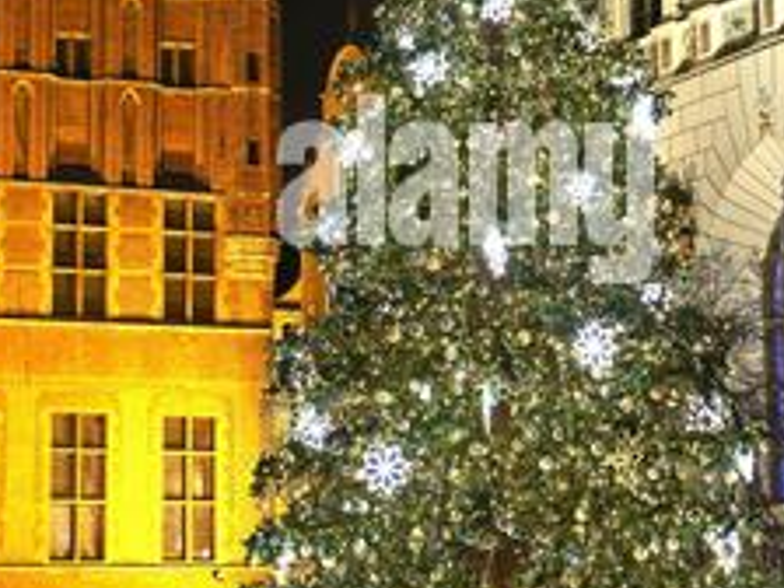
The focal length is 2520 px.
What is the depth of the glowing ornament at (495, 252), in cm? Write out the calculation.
Opposite edges: (490, 226), (501, 277)
True size ≈ 38.9 cm
Apparent size = sqrt((501 - 490)^2 + (277 - 226)^2) = 52 px
Distance = focal length * true size / apparent size = 2520 * 38.9 / 52 = 1885.2 cm
